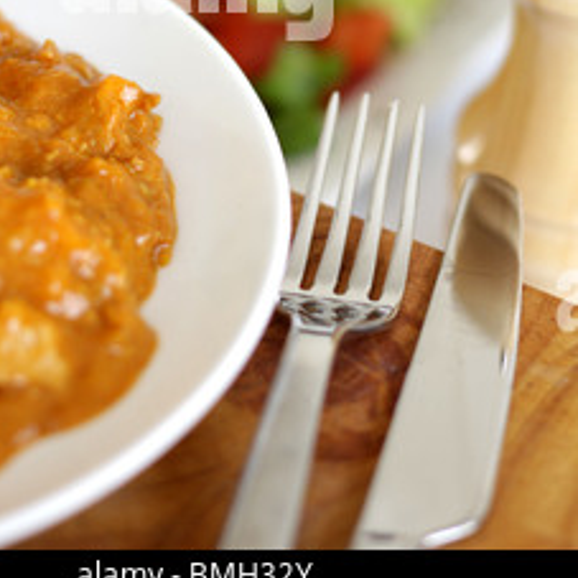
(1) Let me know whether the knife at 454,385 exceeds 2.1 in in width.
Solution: no
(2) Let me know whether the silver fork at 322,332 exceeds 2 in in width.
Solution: no
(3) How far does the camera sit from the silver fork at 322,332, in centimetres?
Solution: around 58.1 cm
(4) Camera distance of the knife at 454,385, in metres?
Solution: around 0.576 m
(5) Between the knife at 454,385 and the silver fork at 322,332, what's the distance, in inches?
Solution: around 1.2 in
